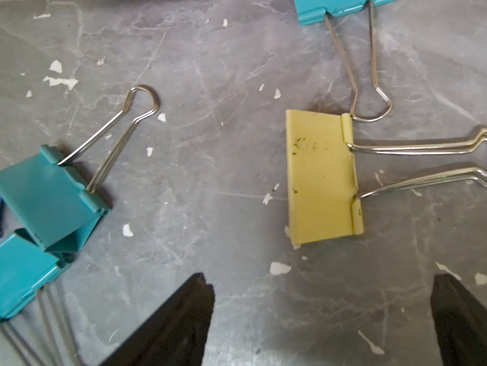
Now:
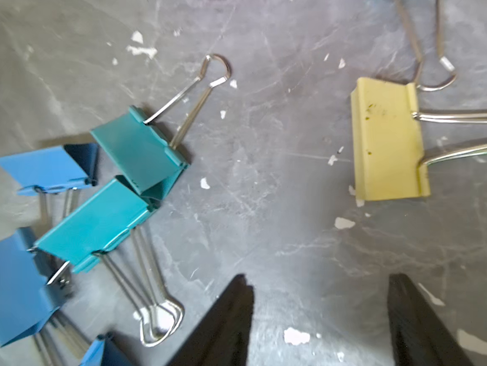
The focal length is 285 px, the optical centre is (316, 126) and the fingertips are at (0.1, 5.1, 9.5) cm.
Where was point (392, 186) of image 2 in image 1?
[325, 225]
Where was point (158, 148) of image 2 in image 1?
[71, 194]
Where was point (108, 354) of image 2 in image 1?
out of view
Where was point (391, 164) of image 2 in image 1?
[324, 201]
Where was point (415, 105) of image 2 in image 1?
[351, 137]
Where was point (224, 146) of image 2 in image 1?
[150, 187]
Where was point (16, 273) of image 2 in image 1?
out of view
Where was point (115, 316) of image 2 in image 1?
out of view
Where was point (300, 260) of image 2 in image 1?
[232, 313]
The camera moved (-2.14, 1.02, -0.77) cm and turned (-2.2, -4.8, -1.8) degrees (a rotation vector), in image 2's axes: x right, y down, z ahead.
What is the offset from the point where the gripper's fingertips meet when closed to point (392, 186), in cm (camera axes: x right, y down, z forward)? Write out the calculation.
Same point in image 1: (325, 225)
Lens distortion: small
Corrected for the turn = (325, 225) rotated by (2.2, 4.8, 1.8) degrees = (346, 214)
Shift in x = 346 - 392 = -46 px
Pixels from centre = 346 - 316 = 30 px
Depth = (focal length × move right - pixels from centre × move ahead) / shift = (285 × (-2.14) - 30 × (-0.77)) / (-46) = (-609.9 - (-23.1)) / (-46) = -586.8 / (-46) = 12.8 cm
Right of the camera ≈ 3.4 cm
Down from the camera ≈ 2.5 cm
From the fingertips = (right, down, depth) - fingertips = (3.4, 2.5, 12.8) - (0.1, 5.1, 9.5) = (3.3, -2.6, 3.3) cm
Would the fingertips close on that exact spot? no
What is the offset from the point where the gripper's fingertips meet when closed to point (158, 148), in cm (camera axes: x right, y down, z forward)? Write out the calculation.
Same point in image 1: (71, 194)
Lens distortion: small
Corrected for the turn = (71, 194) rotated by (2.2, 4.8, 1.8) degrees = (110, 172)
Shift in x = 110 - 158 = -48 px
Pixels from centre = 110 - 316 = -206 px
Depth = (focal length × move right - pixels from centre × move ahead) / shift = (285 × (-2.14) - (-206) × (-0.77)) / (-48) = (-609.9 - 158.62) / (-48) = -768.52 / (-48) = 16.0 cm
Right of the camera = (x - centre x) × depth / focal length = (158 - 316) × 16.0 / 285 = -8.9 cm
Down from the camera = (y - centre y) × depth / focal length = (148 - 126) × 16.0 / 285 = 1.2 cm
From the fingertips = (right, down, depth) - fingertips = (-8.9, 1.2, 16.0) - (0.1, 5.1, 9.5) = (-9.0, -3.9, 6.5) cm
Would the fingertips close on that exact spot? no
